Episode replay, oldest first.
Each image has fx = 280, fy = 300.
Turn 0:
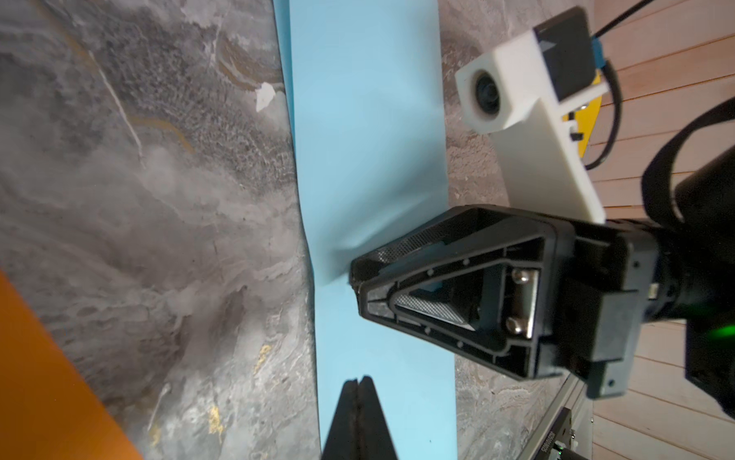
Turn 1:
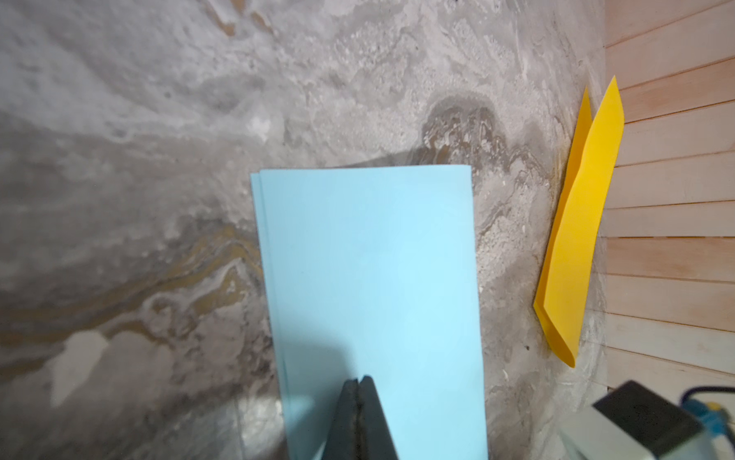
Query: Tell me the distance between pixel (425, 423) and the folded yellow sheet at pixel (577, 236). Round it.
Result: That's roughly 25 centimeters.
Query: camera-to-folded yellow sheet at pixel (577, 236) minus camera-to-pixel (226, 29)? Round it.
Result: About 20 centimeters further away.
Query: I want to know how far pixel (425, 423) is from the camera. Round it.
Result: 12 centimeters from the camera.
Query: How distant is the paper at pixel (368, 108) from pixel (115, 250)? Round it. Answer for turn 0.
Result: Close to 13 centimeters.
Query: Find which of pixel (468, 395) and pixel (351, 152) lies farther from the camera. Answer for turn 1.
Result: My answer is pixel (468, 395).
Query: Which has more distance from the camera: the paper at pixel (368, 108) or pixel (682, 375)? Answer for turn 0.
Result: I'd go with pixel (682, 375).
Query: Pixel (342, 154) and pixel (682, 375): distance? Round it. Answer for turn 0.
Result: Close to 73 centimeters.
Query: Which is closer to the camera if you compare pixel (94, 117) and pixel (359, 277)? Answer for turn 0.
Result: Pixel (94, 117) is closest.
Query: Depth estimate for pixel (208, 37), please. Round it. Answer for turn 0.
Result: The depth is 10 centimeters.
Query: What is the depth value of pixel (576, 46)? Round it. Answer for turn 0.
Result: Its depth is about 11 centimeters.
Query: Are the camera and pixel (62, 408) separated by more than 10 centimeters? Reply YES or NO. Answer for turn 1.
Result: NO
